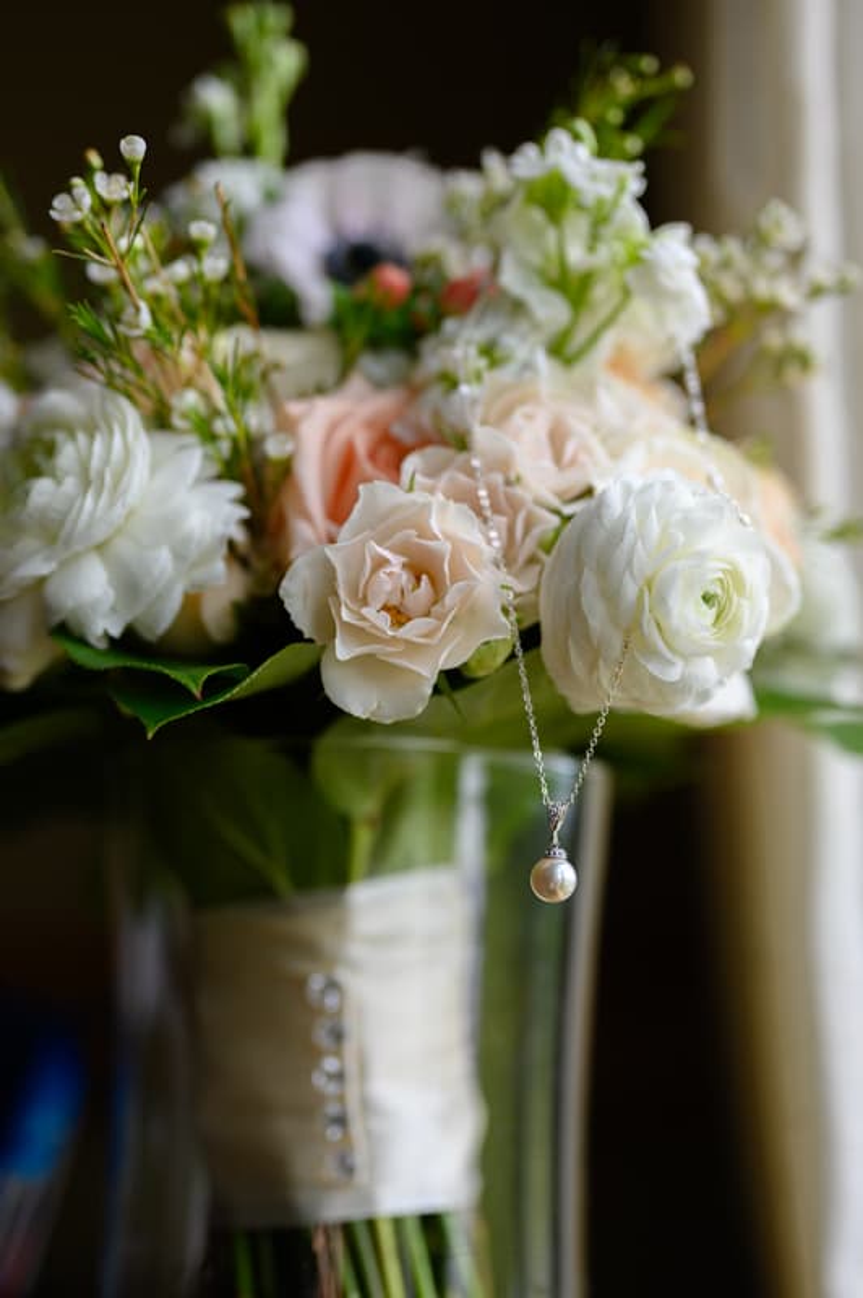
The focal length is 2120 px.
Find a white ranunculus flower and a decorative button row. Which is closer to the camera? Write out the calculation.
White ranunculus flower: at (654, 596), depth: about 43.3 cm
Decorative button row: at (331, 1071), depth: about 52.0 cm
Comparison: 43.3 < 52.0
Closer to the camera: white ranunculus flower
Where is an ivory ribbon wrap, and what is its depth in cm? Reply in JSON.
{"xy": [341, 1052], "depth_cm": 52.1}
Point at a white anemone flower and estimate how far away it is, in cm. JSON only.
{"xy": [346, 223], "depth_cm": 59.3}
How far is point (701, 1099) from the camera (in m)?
0.789
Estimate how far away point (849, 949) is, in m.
0.602
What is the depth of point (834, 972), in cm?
60.2
